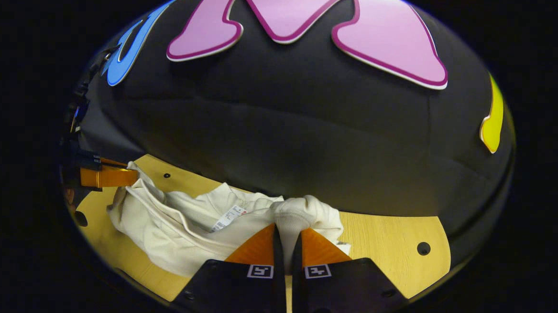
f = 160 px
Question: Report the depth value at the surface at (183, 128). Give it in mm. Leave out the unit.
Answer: 251

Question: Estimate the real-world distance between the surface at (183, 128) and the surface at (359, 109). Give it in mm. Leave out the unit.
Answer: 293

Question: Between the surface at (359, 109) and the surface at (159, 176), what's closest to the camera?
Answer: surface at (359, 109)

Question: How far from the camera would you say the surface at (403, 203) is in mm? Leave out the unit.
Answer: 259

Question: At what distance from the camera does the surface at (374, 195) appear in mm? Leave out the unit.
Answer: 259

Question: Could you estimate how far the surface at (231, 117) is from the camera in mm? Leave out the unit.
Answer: 205

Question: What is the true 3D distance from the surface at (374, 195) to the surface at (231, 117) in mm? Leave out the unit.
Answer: 308

